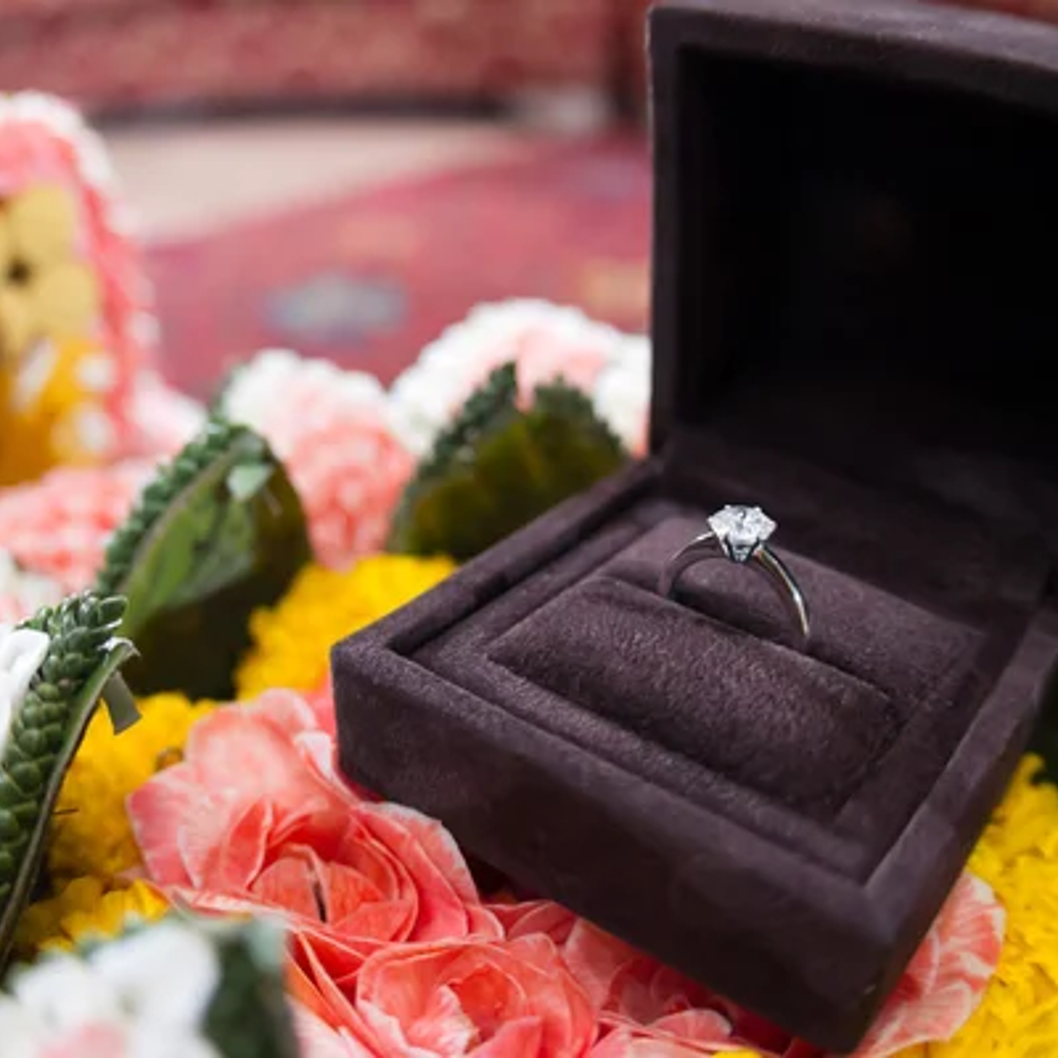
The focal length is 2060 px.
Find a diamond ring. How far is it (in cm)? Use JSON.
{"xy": [741, 551], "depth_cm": 30.4}
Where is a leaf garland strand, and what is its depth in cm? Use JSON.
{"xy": [25, 802], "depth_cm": 27.4}
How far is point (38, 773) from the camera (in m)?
0.274
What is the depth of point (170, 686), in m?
0.346
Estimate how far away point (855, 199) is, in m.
0.369
